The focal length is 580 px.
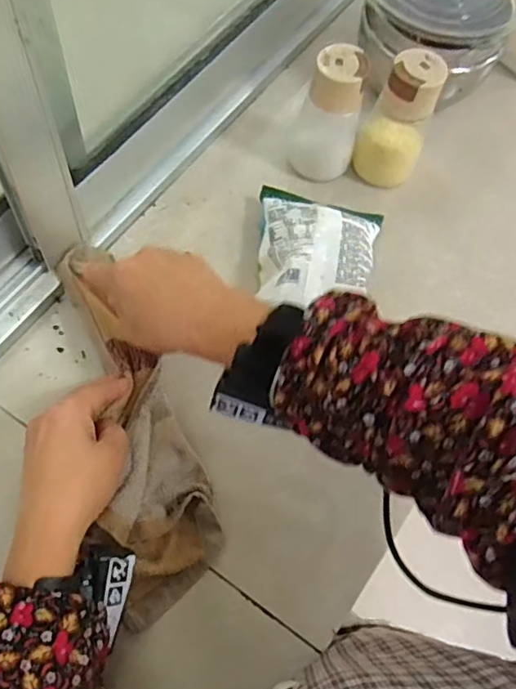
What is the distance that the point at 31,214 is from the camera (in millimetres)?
440

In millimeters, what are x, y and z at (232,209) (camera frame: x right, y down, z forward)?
(-26, -128, 573)

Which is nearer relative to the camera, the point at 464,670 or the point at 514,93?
the point at 464,670

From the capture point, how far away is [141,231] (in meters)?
0.553

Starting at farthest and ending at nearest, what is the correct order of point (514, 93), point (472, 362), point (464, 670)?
point (514, 93) → point (472, 362) → point (464, 670)

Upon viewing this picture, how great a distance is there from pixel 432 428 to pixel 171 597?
229 mm

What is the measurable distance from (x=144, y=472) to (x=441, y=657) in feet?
0.750

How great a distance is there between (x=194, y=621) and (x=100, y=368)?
21.8 centimetres

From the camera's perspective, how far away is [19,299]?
49.0 centimetres

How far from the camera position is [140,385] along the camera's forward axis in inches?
18.13

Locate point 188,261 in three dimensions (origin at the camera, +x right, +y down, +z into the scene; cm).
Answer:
(-4.9, -5.6, 40.3)

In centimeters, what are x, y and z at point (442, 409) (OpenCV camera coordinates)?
(9.5, 3.4, 30.5)

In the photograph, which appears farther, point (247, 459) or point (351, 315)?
point (247, 459)

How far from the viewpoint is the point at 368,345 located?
32.8cm

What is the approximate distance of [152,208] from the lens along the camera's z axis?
0.568 meters

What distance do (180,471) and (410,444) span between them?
19.6cm

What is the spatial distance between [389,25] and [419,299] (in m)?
0.262

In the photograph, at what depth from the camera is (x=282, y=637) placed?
0.402 meters

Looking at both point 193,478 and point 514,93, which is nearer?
point 193,478

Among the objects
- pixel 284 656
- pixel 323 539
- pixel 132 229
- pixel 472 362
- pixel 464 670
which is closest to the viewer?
pixel 464 670

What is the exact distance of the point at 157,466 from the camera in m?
0.430

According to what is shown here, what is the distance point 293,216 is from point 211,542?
292 mm

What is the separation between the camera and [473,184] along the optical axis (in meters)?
0.634
